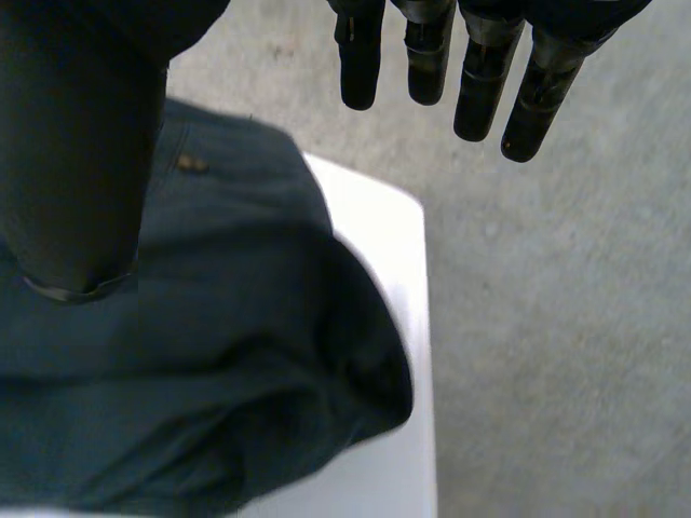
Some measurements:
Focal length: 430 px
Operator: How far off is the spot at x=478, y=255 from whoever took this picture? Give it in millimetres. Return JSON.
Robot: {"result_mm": 594}
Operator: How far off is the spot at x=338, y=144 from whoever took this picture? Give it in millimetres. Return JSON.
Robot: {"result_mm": 562}
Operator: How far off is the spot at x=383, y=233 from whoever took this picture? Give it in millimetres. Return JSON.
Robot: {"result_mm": 423}
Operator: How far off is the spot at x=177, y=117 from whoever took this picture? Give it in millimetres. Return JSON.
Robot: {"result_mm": 253}
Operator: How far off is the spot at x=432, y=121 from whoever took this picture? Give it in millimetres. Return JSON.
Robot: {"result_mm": 531}
